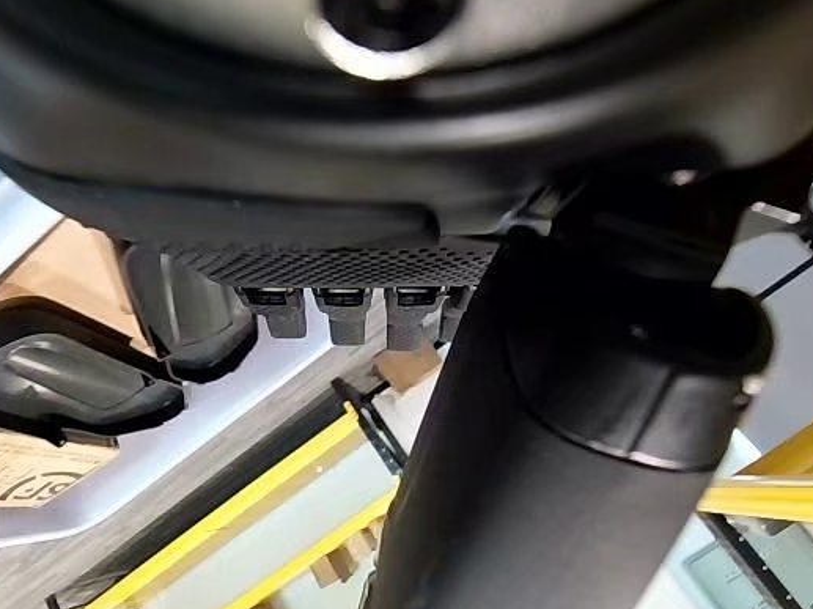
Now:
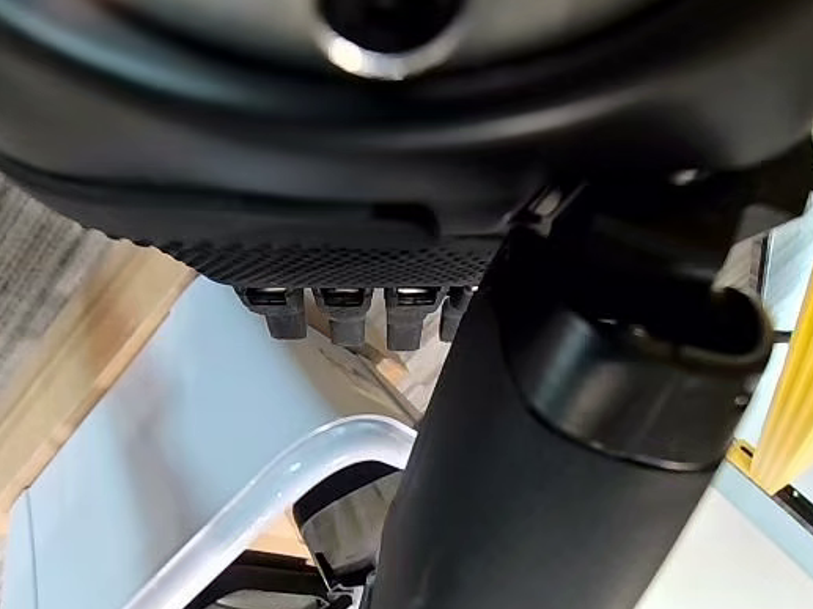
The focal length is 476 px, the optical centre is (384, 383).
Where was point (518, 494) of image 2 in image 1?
on the gripper
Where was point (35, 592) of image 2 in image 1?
out of view
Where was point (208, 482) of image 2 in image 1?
out of view
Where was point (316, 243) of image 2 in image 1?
on the gripper
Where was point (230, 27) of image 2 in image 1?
on the gripper
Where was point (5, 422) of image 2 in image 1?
out of view
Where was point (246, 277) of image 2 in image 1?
on the gripper
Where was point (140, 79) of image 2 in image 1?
on the gripper
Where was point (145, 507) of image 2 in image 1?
out of view
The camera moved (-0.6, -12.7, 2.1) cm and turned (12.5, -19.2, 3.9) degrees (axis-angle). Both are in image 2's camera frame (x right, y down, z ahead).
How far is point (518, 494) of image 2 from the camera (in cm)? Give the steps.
Same point in image 1: it moves with the camera, so can't triangulate
Depth by eye ≈ 6.5 cm
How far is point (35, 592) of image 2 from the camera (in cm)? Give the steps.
Same point in image 1: out of view, so can't triangulate
Depth by eye ≈ 47.9 cm
